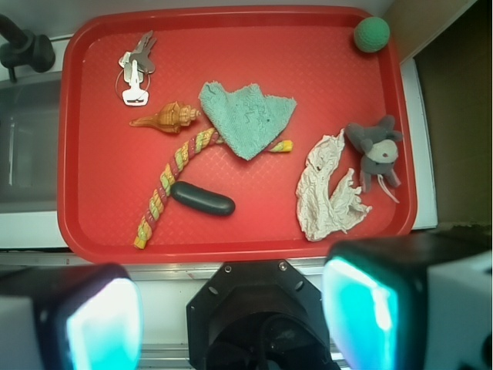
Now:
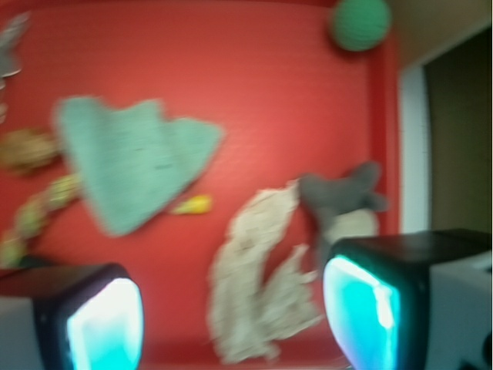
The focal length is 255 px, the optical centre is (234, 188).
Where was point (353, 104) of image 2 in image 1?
[373, 84]
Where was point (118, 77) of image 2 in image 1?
[227, 72]
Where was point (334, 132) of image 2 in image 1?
[363, 102]
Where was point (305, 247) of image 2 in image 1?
[353, 171]
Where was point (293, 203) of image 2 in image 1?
[342, 144]
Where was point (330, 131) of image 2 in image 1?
[361, 101]
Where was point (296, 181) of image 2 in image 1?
[343, 131]
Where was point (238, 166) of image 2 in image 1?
[306, 123]
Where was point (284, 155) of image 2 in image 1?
[334, 116]
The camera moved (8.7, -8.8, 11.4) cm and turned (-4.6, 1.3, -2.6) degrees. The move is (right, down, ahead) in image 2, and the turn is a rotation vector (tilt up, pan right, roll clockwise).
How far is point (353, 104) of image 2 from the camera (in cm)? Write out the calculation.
In image 1: (373, 84)
Lens distortion: too large to triangulate
Depth: about 21.4 cm
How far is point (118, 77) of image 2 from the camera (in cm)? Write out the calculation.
In image 1: (227, 72)
Lens distortion: small
Corrected for the turn = (227, 72) rotated by (4.6, -1.3, 2.6) degrees = (227, 46)
Disparity in x = 227 - 118 = 109 px
Pixels from centre = 227 - 234 = -7 px
Depth = (focal length * move right - pixels from centre * move ahead) / disparity = (255 * 8.7 - (-7) * 11.4) / 109 = (2218.5 - (-79.8)) / 109 = 2298.3 / 109 = 21.1 cm
